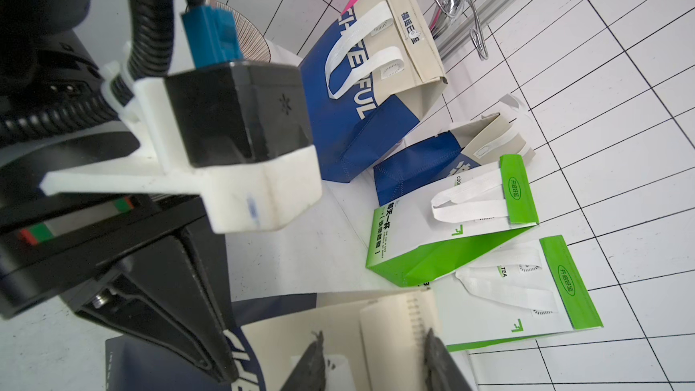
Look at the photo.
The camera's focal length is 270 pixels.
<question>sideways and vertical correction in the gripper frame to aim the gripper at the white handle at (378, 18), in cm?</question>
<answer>right 0.2 cm; up 13.3 cm</answer>
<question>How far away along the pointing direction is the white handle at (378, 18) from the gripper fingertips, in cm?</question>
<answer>37.3 cm</answer>
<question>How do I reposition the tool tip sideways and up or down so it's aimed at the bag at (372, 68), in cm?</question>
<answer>left 0.5 cm; up 7.6 cm</answer>
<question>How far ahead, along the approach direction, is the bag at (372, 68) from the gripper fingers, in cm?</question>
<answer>32.1 cm</answer>
